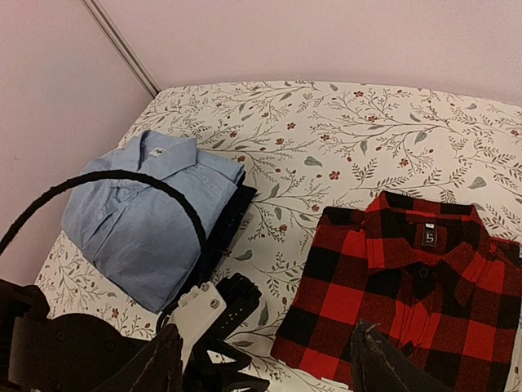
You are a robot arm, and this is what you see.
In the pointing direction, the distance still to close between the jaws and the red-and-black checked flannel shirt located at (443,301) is 9.8 centimeters.
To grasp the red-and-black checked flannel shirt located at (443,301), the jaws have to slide right.
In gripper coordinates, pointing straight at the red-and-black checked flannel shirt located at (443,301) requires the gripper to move down.
